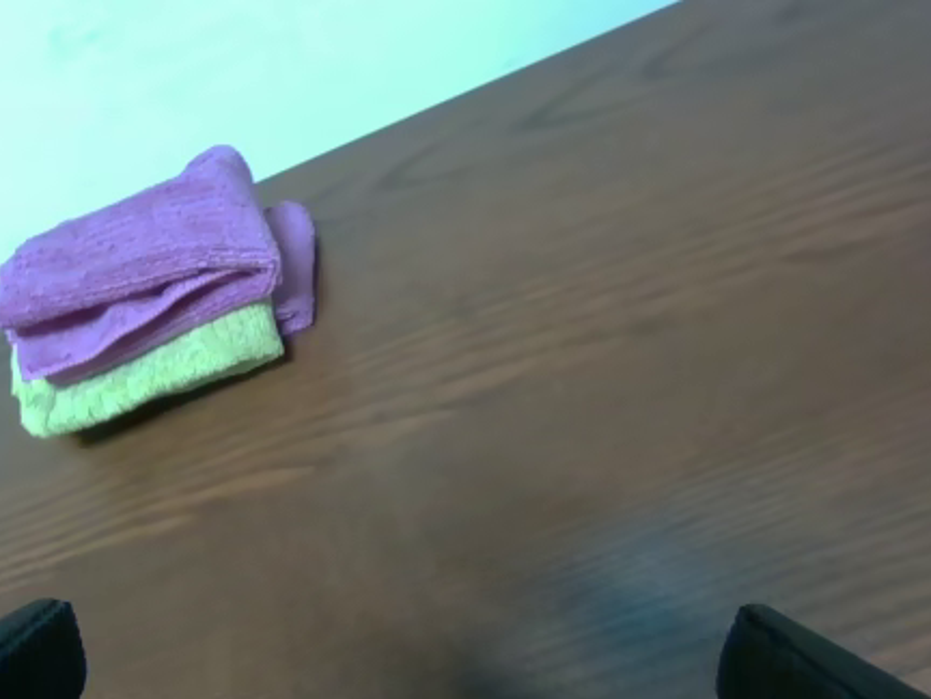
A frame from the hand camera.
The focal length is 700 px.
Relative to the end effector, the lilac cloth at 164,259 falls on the left.
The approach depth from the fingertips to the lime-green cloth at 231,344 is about 276 millimetres.
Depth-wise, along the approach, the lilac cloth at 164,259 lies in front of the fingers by 281 millimetres.
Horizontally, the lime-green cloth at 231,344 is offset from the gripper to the left.
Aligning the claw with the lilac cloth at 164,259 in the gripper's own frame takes 117 millimetres to the left and 26 millimetres down.
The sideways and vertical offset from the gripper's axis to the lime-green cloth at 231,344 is 86 millimetres to the left and 70 millimetres down.
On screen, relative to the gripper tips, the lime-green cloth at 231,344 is higher.
